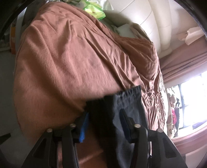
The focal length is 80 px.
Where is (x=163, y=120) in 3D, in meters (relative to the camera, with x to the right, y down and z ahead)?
(0.709, 0.376, 0.701)

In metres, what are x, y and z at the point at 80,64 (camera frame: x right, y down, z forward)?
(-0.041, -0.044, 0.131)

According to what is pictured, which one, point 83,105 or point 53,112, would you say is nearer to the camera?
point 53,112

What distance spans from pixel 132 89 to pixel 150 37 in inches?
32.00

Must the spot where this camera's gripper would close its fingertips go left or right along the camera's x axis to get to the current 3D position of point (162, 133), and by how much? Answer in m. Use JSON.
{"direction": "right", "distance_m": 0.060}

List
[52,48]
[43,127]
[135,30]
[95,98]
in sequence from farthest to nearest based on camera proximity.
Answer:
[135,30] → [95,98] → [52,48] → [43,127]

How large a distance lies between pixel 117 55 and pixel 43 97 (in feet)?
0.90

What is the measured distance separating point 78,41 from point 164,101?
1191mm

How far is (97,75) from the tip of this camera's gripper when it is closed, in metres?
0.07

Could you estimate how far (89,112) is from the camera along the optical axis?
4.21 inches

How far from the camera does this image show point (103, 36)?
0.25 meters

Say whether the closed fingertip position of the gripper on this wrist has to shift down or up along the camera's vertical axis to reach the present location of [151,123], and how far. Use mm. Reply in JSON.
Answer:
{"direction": "down", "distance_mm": 163}

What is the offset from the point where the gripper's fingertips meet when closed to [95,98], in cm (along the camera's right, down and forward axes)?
(-1.4, -2.0, 0.2)

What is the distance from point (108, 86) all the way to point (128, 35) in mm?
411

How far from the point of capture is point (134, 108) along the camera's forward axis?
0.708 ft

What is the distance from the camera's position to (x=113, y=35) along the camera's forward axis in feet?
1.01

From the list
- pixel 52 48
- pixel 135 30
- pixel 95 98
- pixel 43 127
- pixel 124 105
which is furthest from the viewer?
pixel 135 30

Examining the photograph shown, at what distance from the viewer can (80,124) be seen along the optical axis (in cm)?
7.6

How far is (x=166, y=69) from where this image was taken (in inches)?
44.70

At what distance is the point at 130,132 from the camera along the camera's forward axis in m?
0.07

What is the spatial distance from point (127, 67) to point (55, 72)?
274 millimetres

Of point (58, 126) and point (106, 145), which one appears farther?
point (106, 145)

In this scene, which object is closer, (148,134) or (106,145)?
(148,134)

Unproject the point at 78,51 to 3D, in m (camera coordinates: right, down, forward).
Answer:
(-0.048, -0.071, 0.134)

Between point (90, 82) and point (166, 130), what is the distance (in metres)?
1.67

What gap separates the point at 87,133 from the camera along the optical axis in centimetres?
9.5

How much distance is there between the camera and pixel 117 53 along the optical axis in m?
0.28
